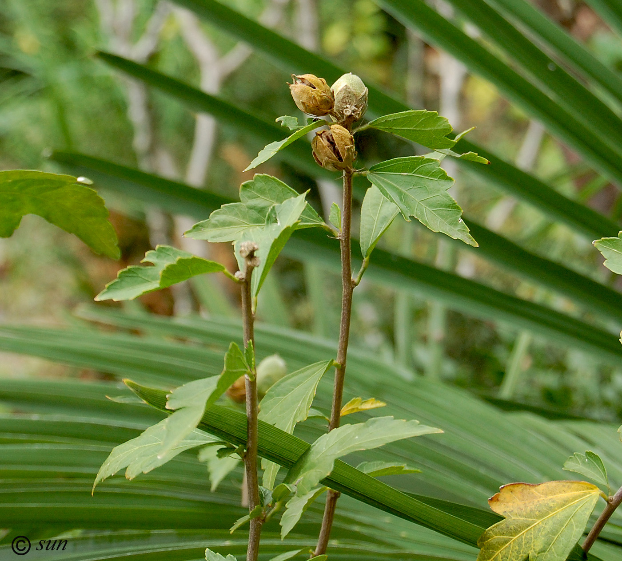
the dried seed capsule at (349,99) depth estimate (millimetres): 381
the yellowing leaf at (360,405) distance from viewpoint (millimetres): 417
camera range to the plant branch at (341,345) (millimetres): 391
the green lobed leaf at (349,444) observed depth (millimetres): 350
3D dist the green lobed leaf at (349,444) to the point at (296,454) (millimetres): 30
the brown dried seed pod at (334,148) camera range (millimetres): 376
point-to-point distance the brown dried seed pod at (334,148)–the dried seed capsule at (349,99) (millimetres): 24
